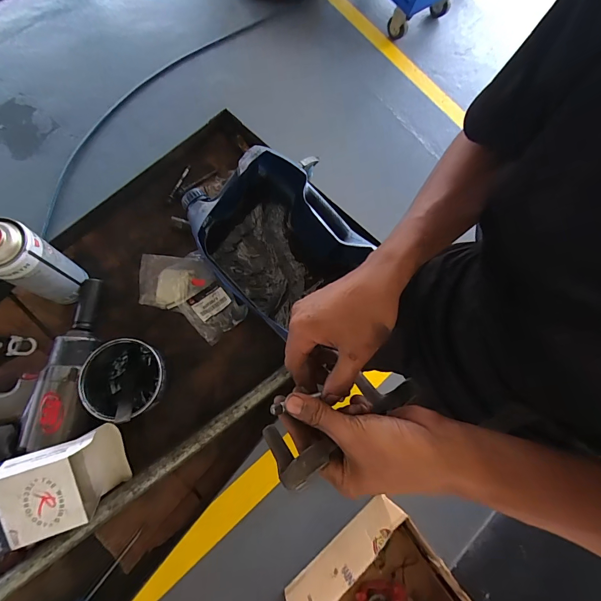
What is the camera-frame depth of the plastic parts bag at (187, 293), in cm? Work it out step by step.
Opposite edges: (141, 258), (245, 318)
Real size across the line of sight ≈ 20.1 cm
Apparent size = √((245 - 141)² + (318 - 258)²) = 120 px
Focal length ≈ 340 px
Depth = focal length · real size / apparent size = 340 · 20.1 / 120 = 57.0 cm
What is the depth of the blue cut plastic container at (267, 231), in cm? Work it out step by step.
Opposite edges: (183, 194), (287, 336)
Real size across the line of sight ≈ 30.4 cm
Apparent size = √((287 - 183)² + (336 - 194)²) = 176 px
Depth = focal length · real size / apparent size = 340 · 30.4 / 176 = 58.7 cm
